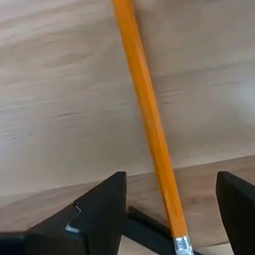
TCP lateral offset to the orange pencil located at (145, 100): Left 0.5 in
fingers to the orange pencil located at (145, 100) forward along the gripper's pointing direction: 0.4 in
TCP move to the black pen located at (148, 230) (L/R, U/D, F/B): Left 0.5 in, down 1.1 in, forward 0.1 in
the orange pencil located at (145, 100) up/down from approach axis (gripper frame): Up 1.4 in
